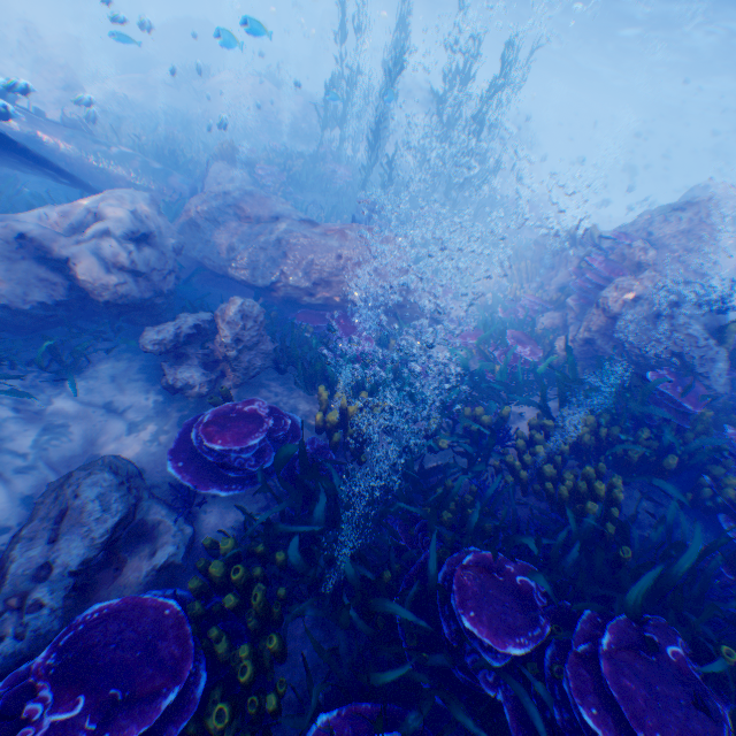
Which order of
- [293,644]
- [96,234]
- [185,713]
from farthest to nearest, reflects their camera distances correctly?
[96,234] > [293,644] > [185,713]

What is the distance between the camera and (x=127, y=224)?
20.7 feet

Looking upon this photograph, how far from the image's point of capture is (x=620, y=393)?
222 inches

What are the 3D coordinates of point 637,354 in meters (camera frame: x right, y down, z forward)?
(4.78, -0.23, 6.52)

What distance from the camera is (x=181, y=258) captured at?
8.95 m

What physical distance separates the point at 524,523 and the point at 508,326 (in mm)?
5908

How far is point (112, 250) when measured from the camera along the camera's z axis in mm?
6000

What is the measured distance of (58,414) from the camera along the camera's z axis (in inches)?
230

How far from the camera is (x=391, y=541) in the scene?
4.57 metres

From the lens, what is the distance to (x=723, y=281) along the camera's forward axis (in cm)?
1516

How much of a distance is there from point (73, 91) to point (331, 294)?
19.3 meters

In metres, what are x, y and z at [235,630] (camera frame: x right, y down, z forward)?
(-1.38, 2.73, 3.83)

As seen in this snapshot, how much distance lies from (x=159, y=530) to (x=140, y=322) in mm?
4367

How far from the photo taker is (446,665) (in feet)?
11.7

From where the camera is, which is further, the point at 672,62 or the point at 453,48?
the point at 672,62

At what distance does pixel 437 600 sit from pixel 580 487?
2.22m

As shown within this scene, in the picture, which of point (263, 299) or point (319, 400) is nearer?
point (319, 400)

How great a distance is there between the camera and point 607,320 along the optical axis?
23.4 feet

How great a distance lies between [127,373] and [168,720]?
17.5ft

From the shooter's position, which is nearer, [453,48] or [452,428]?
[452,428]

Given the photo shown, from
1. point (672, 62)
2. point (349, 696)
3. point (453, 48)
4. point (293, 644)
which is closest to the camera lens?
point (349, 696)

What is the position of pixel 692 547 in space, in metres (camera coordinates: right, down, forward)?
(3.10, 1.72, 3.51)

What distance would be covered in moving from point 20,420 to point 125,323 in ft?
8.40
